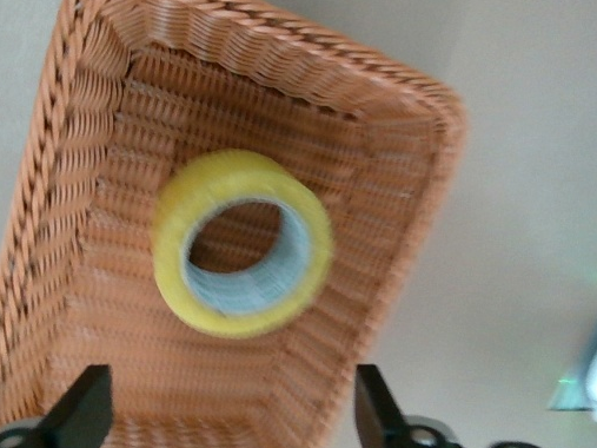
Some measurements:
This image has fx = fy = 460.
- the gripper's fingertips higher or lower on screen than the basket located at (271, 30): lower
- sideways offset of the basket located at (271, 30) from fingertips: right by 15mm
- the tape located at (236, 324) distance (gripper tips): 126mm
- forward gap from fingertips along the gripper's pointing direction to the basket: 79mm
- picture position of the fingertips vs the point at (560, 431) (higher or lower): higher
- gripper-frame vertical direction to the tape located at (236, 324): down
